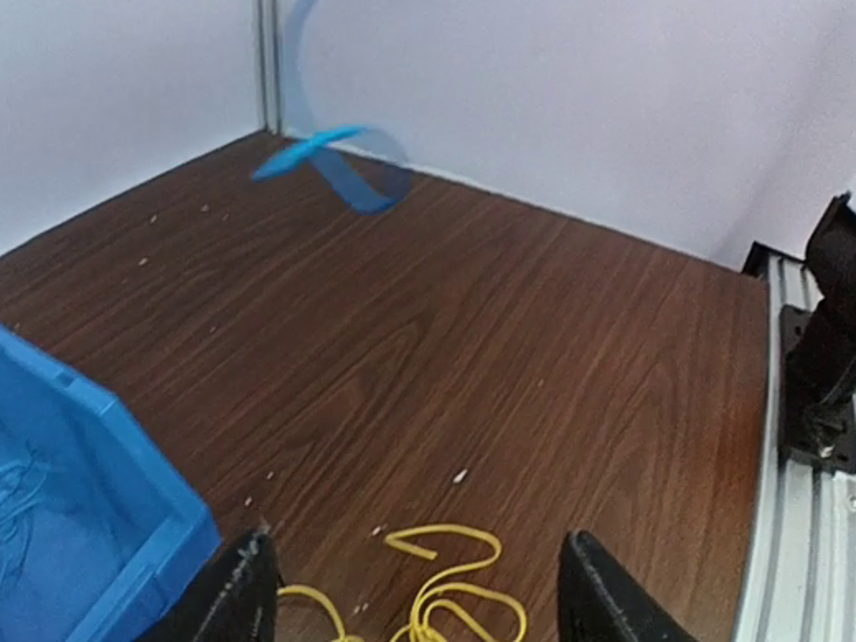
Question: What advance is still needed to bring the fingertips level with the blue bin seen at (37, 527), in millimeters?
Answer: 102 millimeters

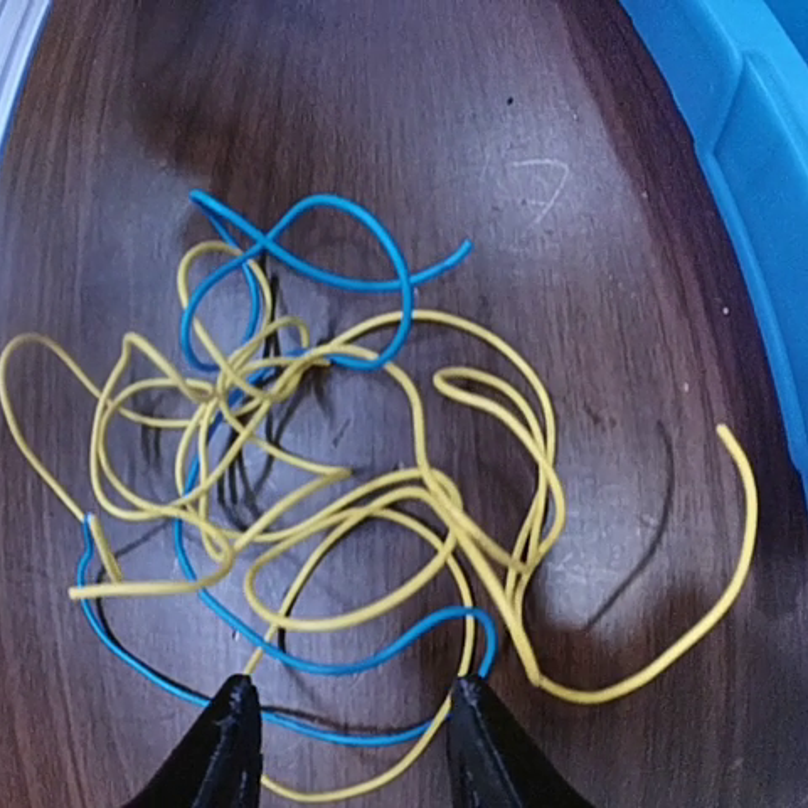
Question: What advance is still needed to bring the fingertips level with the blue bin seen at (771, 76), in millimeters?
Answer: 24 millimeters

